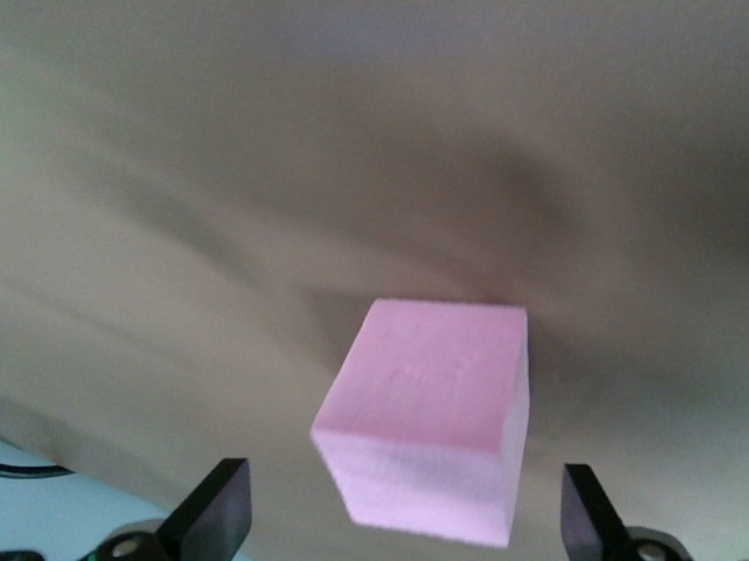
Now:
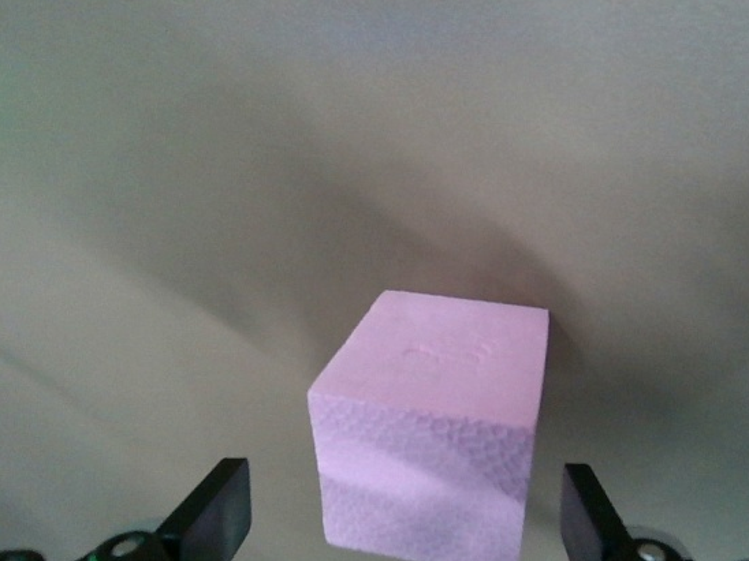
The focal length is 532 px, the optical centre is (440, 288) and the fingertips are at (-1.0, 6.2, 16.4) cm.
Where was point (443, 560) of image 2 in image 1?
[446, 532]
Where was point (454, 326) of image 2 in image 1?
[436, 339]
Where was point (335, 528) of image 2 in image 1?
[356, 511]
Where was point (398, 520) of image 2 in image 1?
[404, 506]
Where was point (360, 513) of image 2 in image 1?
[373, 502]
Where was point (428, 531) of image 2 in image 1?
[430, 514]
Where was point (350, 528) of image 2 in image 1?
[368, 511]
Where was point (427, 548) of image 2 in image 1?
[432, 524]
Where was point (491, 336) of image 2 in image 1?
[469, 347]
